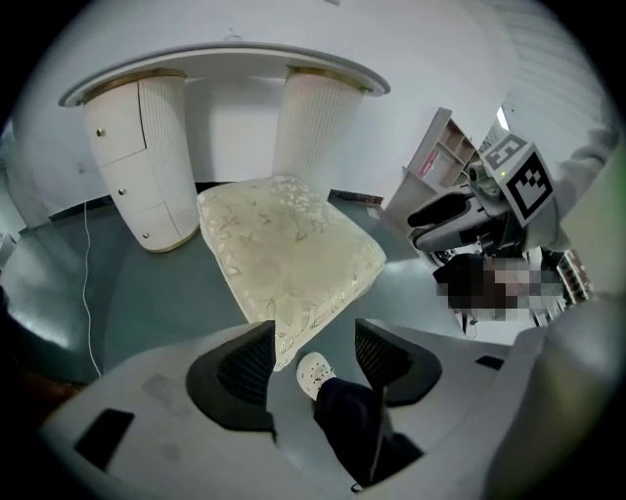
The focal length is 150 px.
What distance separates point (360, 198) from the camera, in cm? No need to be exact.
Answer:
around 123cm
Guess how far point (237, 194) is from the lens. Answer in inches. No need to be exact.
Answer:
around 10in
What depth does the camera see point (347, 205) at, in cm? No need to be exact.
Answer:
around 115cm
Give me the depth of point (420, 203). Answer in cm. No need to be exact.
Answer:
around 101cm
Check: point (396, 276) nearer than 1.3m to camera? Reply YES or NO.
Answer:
YES
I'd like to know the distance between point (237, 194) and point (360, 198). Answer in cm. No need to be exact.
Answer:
around 117cm
